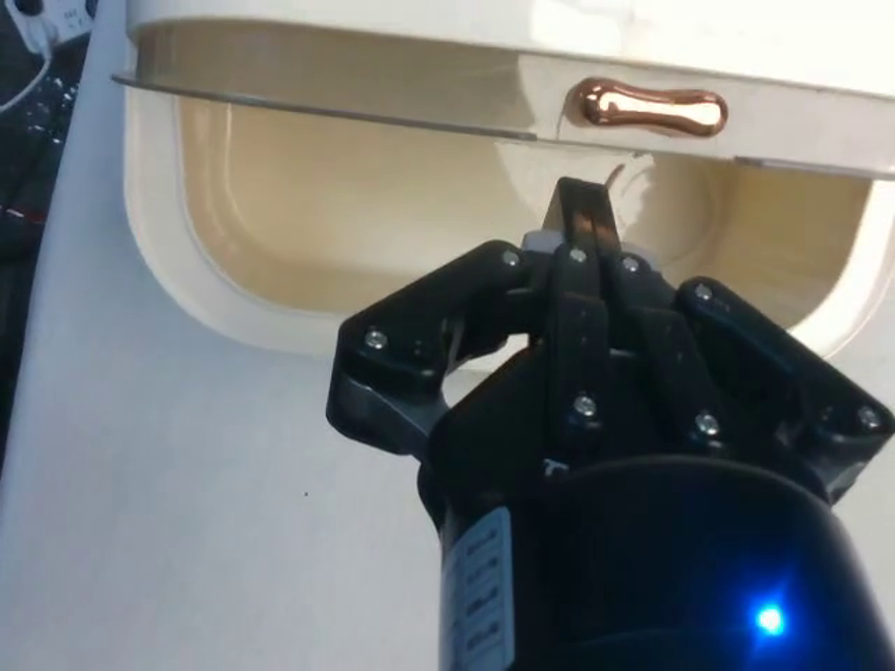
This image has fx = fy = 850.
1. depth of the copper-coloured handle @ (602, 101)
25.0 cm
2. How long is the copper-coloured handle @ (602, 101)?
4.7 cm
